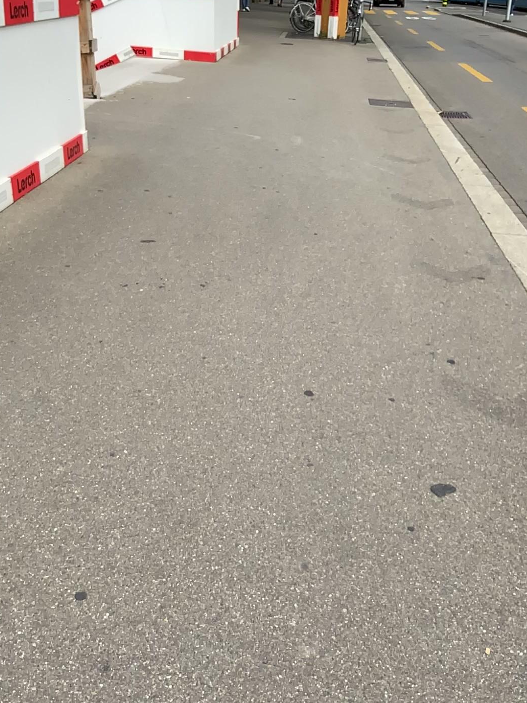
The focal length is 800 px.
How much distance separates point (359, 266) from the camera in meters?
4.09

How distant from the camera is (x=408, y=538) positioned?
2.17m

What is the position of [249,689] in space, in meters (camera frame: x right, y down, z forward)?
(-0.03, 0.70, 1.68)

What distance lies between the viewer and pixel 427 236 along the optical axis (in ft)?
15.1

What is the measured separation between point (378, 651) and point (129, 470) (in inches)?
36.5

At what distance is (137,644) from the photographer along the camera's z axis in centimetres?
177

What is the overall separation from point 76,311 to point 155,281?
0.49 metres

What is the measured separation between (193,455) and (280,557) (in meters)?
0.52

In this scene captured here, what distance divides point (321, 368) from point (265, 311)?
1.81ft

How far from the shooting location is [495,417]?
2787mm

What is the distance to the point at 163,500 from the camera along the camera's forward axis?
225 centimetres

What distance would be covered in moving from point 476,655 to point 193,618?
0.65m

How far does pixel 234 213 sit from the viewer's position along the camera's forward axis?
476 cm

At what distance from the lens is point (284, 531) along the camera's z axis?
85.4 inches

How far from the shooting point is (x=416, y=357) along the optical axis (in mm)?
3196

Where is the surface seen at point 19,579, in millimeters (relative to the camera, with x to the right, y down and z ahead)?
(-579, 543, 1932)

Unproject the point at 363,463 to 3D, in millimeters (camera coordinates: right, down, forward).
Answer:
(310, 346, 2488)
